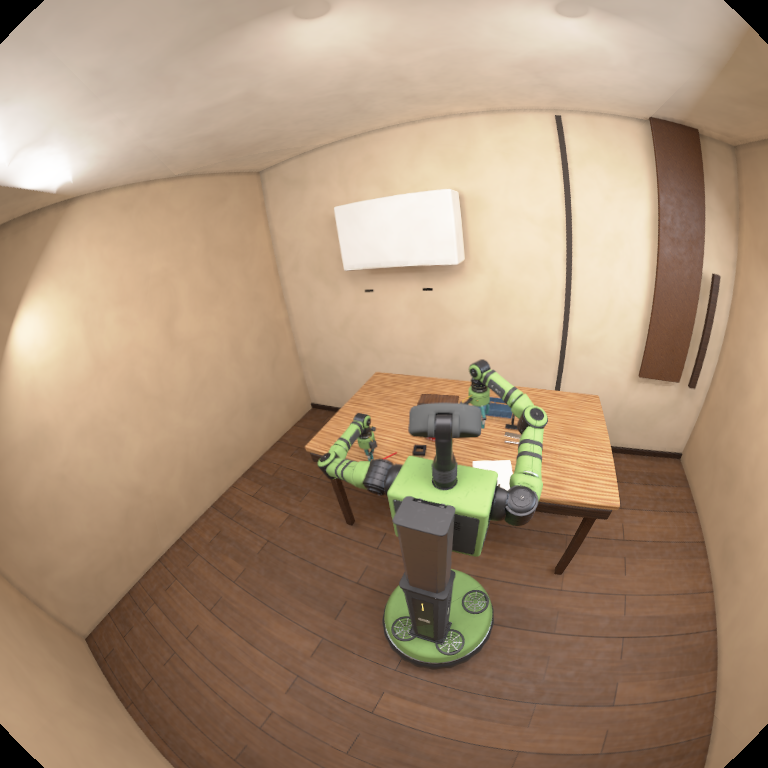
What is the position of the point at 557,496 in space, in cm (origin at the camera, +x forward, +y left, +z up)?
(109.4, -72.6, -47.1)

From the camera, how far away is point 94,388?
134.6cm

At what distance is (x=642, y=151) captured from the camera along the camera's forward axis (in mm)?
1043

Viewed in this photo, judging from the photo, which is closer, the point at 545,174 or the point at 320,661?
the point at 320,661

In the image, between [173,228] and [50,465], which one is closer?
[50,465]

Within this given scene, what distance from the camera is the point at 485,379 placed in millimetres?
1057

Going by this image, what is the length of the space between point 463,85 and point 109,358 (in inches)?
102.84

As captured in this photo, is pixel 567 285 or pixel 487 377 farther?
pixel 567 285

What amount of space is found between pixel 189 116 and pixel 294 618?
8.907 ft

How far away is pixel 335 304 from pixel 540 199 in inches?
73.78

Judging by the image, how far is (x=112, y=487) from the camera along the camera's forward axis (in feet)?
4.763

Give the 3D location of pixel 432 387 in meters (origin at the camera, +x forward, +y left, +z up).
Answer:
(2.010, -0.318, -0.023)

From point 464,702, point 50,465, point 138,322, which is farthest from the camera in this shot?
point 138,322

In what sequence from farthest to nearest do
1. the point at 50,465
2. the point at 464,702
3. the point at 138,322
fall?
1. the point at 138,322
2. the point at 50,465
3. the point at 464,702

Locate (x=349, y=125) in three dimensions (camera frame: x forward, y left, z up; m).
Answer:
(1.568, 0.233, 1.748)

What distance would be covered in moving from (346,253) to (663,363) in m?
2.464

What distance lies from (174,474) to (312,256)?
2.152 meters

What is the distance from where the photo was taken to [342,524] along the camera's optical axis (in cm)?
203.7

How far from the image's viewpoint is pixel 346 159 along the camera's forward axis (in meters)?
1.931

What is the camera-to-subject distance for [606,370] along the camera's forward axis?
189.4 centimetres

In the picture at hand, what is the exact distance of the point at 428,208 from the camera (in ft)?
5.570

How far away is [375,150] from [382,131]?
162 mm

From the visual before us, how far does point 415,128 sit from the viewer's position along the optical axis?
1622 mm
